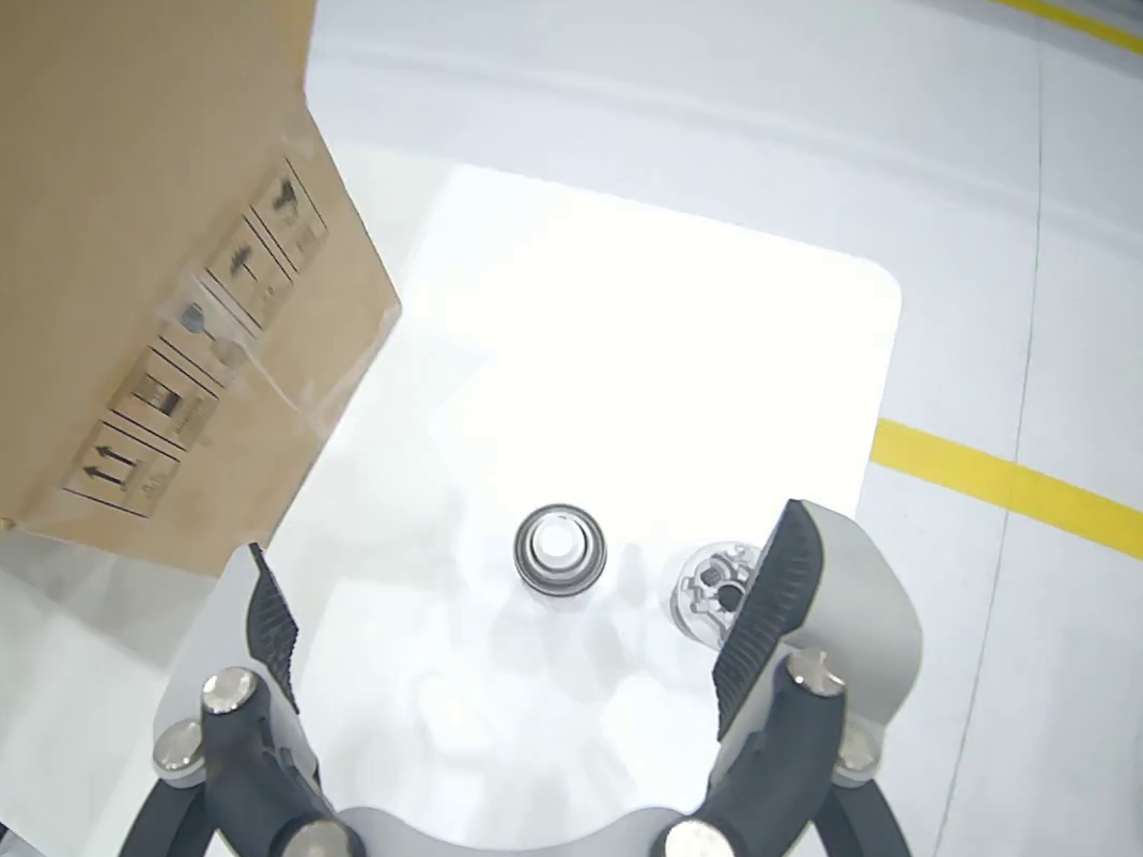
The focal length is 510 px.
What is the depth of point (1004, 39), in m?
1.257
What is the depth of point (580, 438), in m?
0.349
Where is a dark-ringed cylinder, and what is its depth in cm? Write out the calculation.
Pixel: (559, 548)
Edge pixels: (559, 504), (559, 597)
Apparent span = 597 − 504 = 93 px
Real span ≈ 4.3 cm
Depth = focal length × real span ÷ apparent span = 510 × 4.3 ÷ 93 = 23.6 cm
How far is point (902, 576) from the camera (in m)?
0.878
